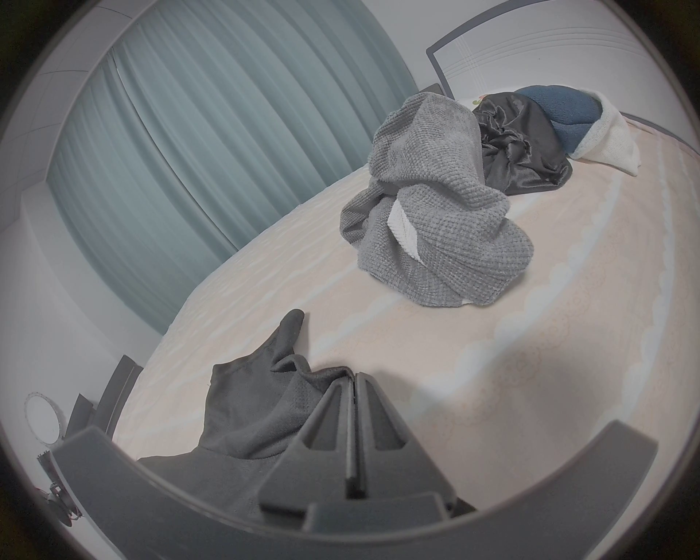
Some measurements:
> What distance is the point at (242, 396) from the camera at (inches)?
Estimated at 5.3 in.
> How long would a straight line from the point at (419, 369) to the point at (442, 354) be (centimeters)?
Around 1.6 cm.
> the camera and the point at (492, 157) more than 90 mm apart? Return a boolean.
true
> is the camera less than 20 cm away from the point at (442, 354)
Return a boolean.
true
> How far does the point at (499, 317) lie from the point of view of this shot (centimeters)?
I'd estimate 9.4 cm.
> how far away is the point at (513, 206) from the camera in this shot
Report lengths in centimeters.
About 14.9 cm.
